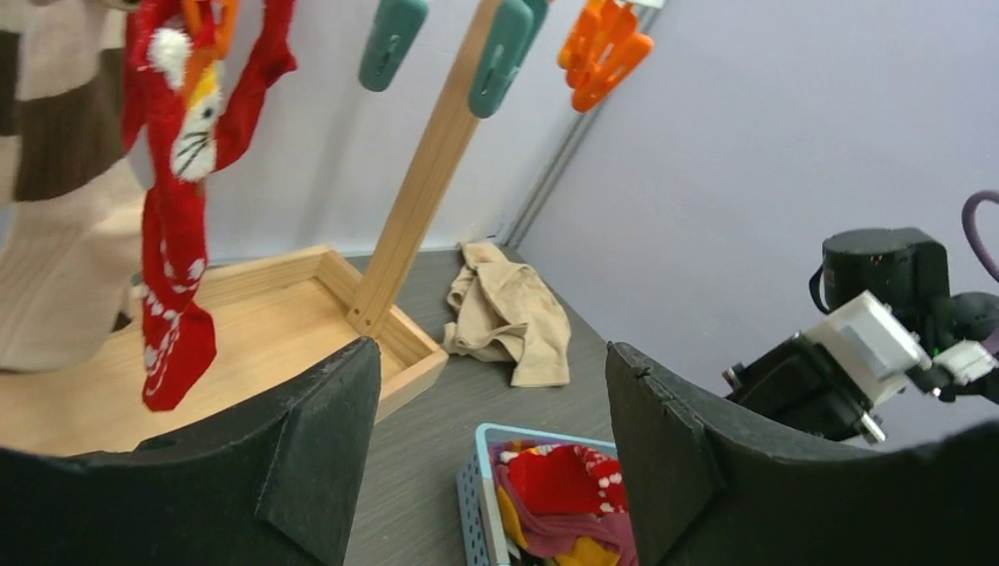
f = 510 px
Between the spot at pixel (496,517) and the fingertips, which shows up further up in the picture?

In the picture, the fingertips appear further up.

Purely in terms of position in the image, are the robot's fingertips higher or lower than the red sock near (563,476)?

The robot's fingertips are higher in the image.

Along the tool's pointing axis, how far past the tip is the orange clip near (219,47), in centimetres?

10.9 centimetres in the pointing direction.

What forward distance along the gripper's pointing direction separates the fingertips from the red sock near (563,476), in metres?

0.083 metres more.

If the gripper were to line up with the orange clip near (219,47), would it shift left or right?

Left, as far as I can tell.

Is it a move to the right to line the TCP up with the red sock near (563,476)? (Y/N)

Y

